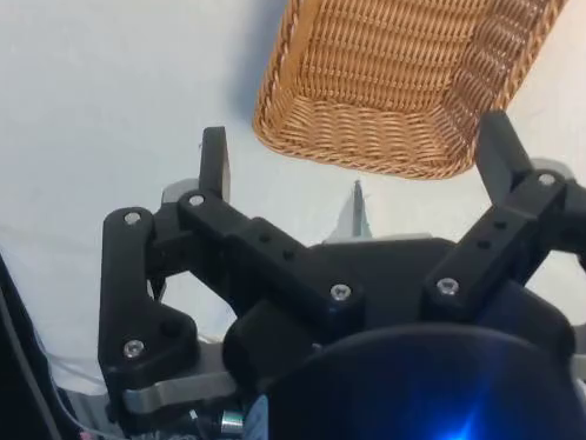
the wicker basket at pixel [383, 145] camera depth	61.8 centimetres
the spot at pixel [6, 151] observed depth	66.1 centimetres
